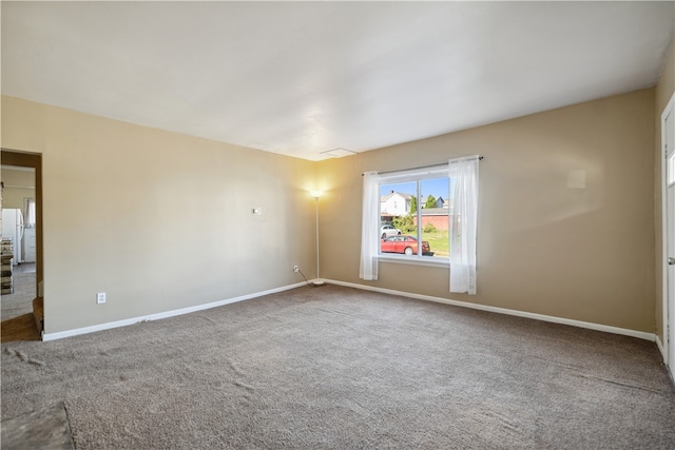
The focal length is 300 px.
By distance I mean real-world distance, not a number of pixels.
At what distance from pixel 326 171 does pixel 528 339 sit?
4452 millimetres

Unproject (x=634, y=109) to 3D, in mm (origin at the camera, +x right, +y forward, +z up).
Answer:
(3137, 3141, 1226)

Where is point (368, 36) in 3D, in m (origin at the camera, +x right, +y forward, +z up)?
(0.22, 2.12, 1.35)

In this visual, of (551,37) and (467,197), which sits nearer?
(551,37)

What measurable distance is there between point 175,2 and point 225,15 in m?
0.28

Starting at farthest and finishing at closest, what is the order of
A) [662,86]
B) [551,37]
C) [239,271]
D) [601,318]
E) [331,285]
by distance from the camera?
[331,285] → [239,271] → [601,318] → [662,86] → [551,37]

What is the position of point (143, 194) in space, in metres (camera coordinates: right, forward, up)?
(-2.57, 3.95, 0.41)

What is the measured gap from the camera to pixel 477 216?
423cm

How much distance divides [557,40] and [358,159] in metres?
3.68

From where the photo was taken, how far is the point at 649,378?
7.67ft

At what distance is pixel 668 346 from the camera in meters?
2.54

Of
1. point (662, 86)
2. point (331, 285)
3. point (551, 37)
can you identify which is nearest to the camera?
point (551, 37)

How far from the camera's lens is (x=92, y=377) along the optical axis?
247 cm

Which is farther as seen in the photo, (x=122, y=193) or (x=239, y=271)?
(x=239, y=271)

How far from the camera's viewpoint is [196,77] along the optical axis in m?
2.69

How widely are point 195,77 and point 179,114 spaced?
1081 mm

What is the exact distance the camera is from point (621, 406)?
201 cm

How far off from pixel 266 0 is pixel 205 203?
11.1 ft

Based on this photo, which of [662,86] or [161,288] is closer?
[662,86]

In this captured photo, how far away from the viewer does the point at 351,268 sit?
580 cm

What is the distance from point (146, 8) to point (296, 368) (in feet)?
9.25

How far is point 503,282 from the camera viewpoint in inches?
158

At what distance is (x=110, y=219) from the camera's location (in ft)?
12.0
